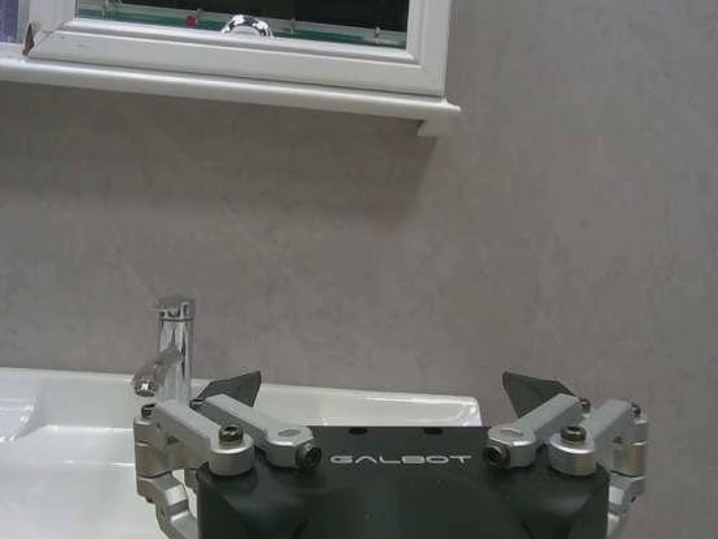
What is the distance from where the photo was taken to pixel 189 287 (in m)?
0.705

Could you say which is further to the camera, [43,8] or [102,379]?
[102,379]

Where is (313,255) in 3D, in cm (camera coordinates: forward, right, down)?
(71.3, -6.3, -2.0)

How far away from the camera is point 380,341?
28.56 inches

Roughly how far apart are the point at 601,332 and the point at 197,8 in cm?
70.8

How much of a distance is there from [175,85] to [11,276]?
1.188ft

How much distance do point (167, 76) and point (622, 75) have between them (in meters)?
0.617

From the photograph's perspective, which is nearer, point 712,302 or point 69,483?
point 69,483

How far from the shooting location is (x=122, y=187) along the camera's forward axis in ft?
2.271

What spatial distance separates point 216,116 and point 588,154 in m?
0.527

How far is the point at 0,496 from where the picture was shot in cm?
56.8

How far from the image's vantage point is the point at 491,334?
0.735 metres

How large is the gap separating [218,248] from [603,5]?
64.4 centimetres

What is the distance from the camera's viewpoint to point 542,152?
72.4 cm

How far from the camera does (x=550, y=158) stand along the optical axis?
2.379 ft

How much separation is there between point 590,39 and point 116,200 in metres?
0.701

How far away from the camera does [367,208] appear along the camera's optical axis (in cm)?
71.3

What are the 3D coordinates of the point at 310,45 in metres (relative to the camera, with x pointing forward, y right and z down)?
(0.592, -0.057, -0.263)

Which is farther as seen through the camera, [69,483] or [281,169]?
[281,169]

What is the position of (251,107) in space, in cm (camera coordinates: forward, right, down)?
(69.7, -14.8, -22.3)

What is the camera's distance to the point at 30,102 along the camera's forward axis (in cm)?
67.9
